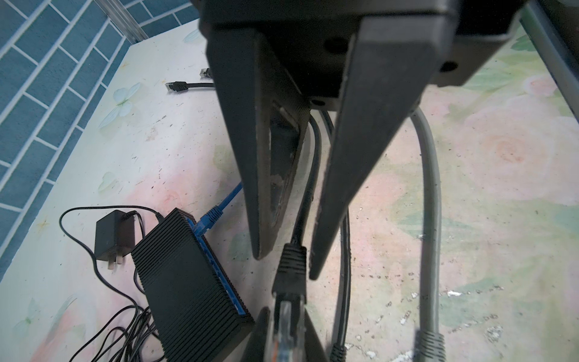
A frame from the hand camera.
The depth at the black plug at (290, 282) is 0.077 m.
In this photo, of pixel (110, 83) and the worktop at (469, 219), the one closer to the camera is the worktop at (469, 219).
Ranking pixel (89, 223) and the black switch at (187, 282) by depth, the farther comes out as pixel (89, 223).
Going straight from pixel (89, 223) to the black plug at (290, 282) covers 0.378 m.
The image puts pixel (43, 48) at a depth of 0.404 m.
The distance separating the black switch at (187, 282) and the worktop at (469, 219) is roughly 0.244 m.
